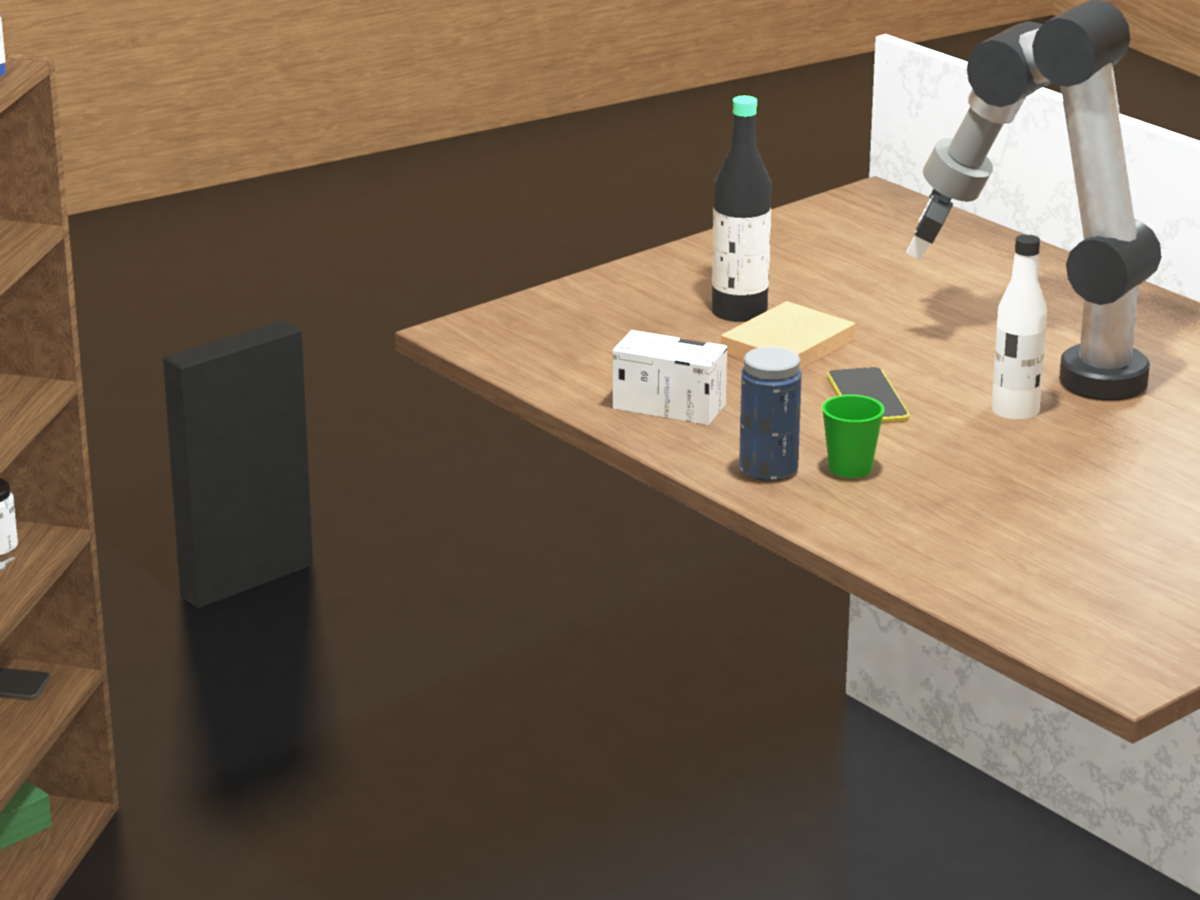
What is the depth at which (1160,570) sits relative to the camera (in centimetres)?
326.1

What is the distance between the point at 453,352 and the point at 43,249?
0.620 metres

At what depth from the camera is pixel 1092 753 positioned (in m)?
4.367

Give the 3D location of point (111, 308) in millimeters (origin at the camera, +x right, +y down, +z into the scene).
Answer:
(-1050, -304, 6204)

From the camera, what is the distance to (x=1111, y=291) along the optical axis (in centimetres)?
359.6

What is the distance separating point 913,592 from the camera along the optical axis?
3.215 metres

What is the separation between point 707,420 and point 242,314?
2748mm

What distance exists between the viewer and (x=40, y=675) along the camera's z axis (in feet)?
14.166

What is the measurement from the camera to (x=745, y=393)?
3.420 m

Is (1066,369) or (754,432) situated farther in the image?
(1066,369)

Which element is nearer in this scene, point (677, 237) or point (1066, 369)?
point (1066, 369)

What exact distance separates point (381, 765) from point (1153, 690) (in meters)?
1.832

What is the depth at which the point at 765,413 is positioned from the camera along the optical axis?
341.2 centimetres

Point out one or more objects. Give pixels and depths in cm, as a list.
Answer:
- cup (851, 433): 343.1 cm
- phone (870, 388): 367.3 cm

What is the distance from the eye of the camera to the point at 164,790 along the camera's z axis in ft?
14.835

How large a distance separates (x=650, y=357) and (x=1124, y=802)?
1.234 m

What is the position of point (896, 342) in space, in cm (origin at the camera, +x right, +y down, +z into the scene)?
(39.2, -14.2, 382.0)
